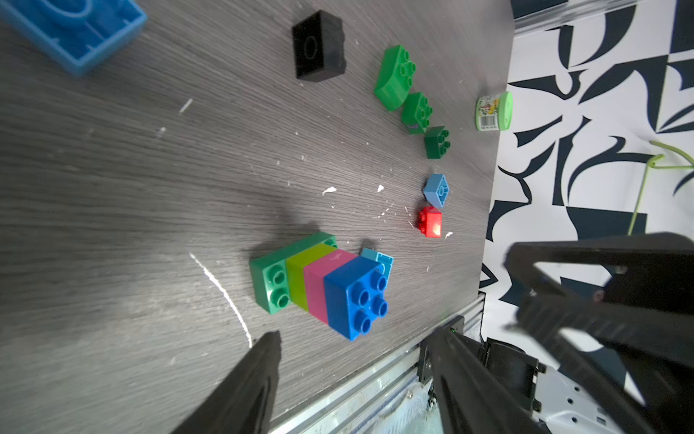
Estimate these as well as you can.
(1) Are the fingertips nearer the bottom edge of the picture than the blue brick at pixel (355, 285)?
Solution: Yes.
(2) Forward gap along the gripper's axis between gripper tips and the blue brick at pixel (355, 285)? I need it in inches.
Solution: Looks like 1.5 inches.
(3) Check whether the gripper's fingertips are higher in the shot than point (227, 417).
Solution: Yes.
